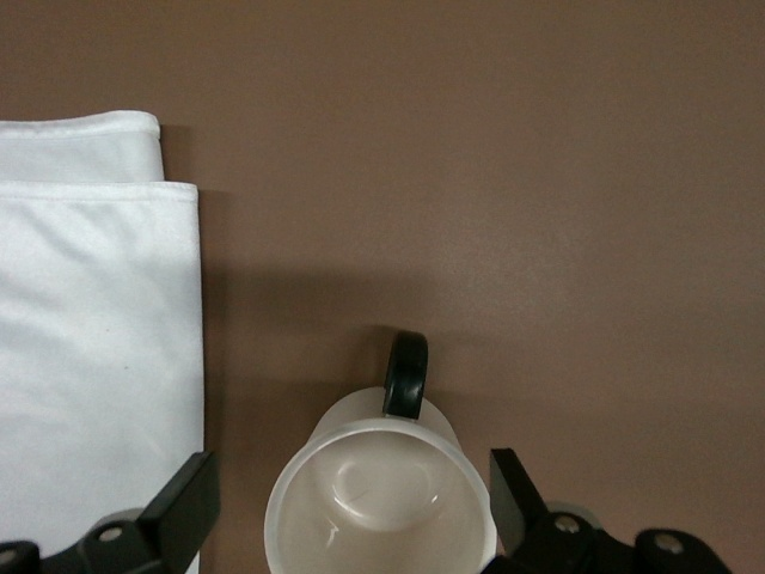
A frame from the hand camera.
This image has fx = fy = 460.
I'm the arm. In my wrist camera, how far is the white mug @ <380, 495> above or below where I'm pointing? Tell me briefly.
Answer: A correction of 7.2 cm down.
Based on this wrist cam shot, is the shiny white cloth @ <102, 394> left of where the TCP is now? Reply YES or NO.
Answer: YES
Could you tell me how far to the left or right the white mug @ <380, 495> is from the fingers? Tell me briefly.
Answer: My estimate is 0.9 cm right.
